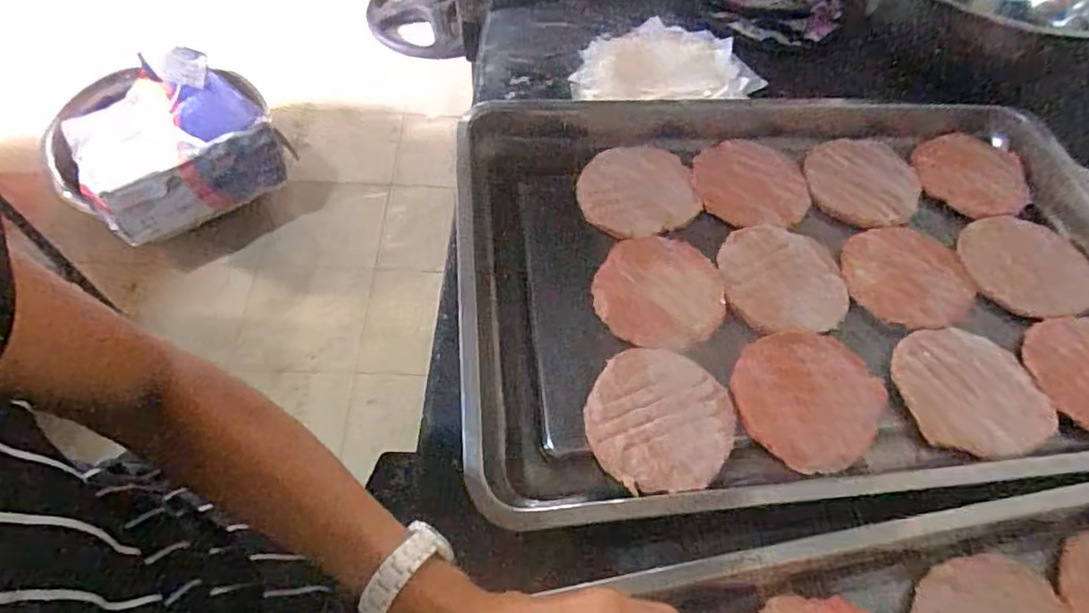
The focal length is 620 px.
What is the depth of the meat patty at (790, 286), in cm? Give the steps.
Opposite edges: (722, 280), (844, 281)
Real size ≈ 10.8 cm
Apparent size = sqrt((844 - 722)^2 + (281 - 280)^2) = 122 px
Distance from the camera = focal length * real size / apparent size = 620 * 10.8 / 122 = 54.9 cm
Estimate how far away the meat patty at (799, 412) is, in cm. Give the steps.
Opposite edges: (731, 393), (887, 393)
Real size ≈ 12.3 cm
Apparent size = 887 - 731 = 156 px
Distance from the camera = focal length * real size / apparent size = 620 * 12.3 / 156 = 48.9 cm
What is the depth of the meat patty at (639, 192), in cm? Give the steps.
Opposite edges: (576, 198), (699, 198)
Real size ≈ 11.9 cm
Apparent size = 699 - 576 = 123 px
Distance from the camera = focal length * real size / apparent size = 620 * 11.9 / 123 = 60.0 cm
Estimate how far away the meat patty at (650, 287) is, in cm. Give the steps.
Opposite edges: (591, 293), (725, 293)
Real size ≈ 11.5 cm
Apparent size = 725 - 591 = 134 px
Distance from the camera = focal length * real size / apparent size = 620 * 11.5 / 134 = 53.2 cm
